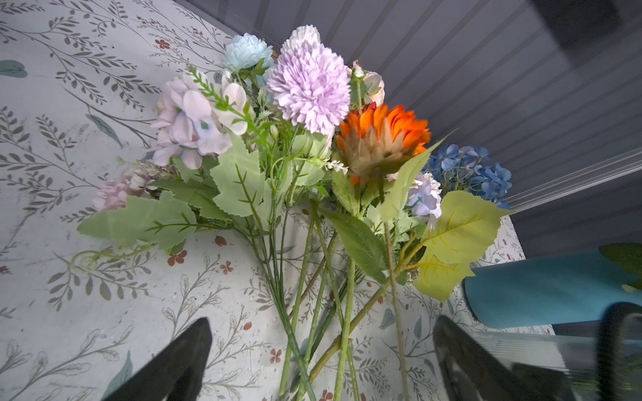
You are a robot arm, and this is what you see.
<question>If this photo were turned upside down, would the blue cylinder vase at 549,290 show up to the right or left of the orange flower at 382,137?</question>
<answer>Left.</answer>
<question>Shifting the blue cylinder vase at 549,290 which way, left or right in the camera view, would widen the horizontal gap between it and the orange flower at 382,137?</question>
<answer>Right.</answer>
<question>If objects were handed over in order from the top of the image to the bottom, which of the blue cylinder vase at 549,290 or the orange flower at 382,137 would be handed over first?</question>
<answer>The orange flower.</answer>
